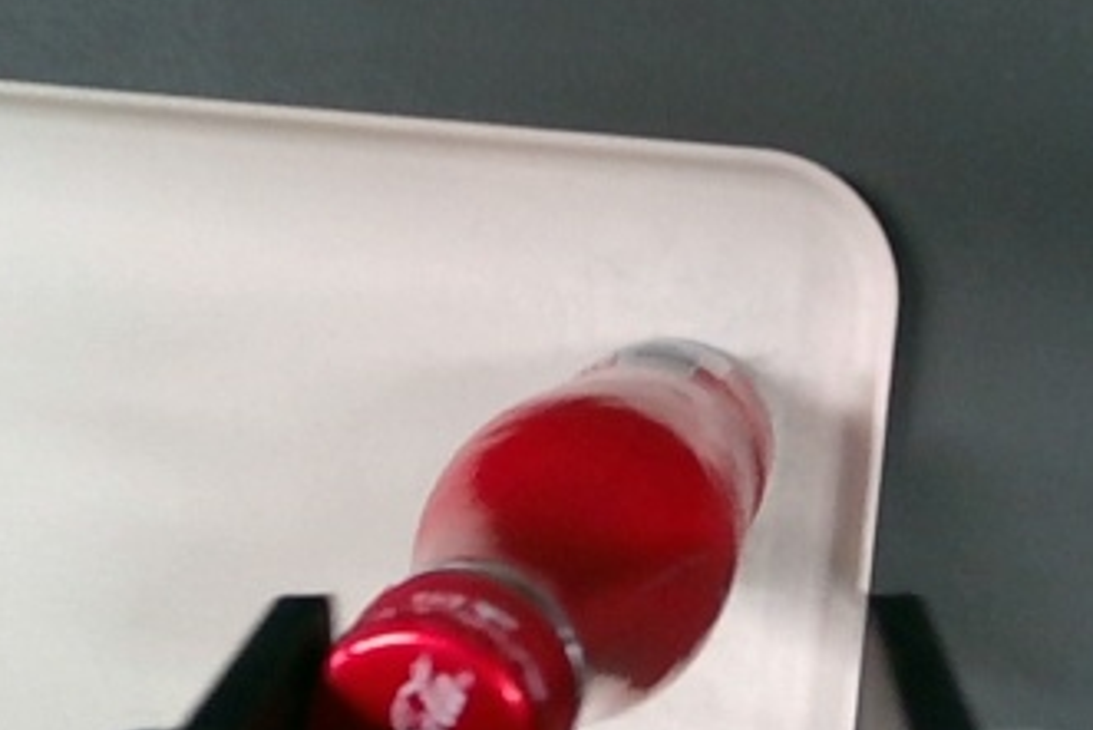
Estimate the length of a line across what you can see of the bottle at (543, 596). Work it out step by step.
Actual size ≈ 3.9 cm
Opposite edges: (436, 489), (641, 694)
Apparent size = √((641 - 436)² + (694 - 489)²) = 290 px
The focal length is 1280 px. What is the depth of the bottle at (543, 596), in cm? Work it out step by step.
Distance from the camera = focal length · actual size / apparent size = 1280 · 3.9 / 290 = 17.2 cm
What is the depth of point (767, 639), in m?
0.313
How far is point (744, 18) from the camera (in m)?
0.319
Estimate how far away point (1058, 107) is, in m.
0.310
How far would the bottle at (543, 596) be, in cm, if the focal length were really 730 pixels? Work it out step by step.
Distance from the camera = focal length · actual size / apparent size = 730 · 3.9 / 290 = 9.8 cm
